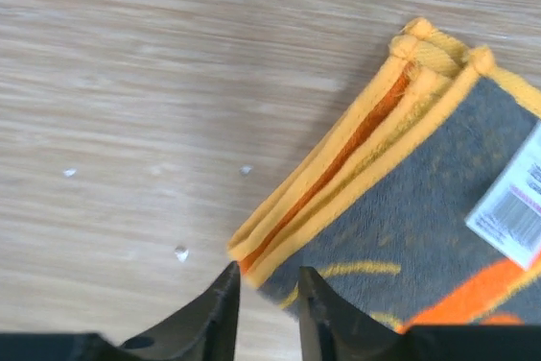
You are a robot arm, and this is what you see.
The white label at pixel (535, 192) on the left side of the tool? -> no
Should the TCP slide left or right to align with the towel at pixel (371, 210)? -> right
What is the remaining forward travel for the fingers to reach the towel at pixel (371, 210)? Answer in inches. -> 0.8 in
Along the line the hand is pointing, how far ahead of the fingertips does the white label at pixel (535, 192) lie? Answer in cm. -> 1.9 cm
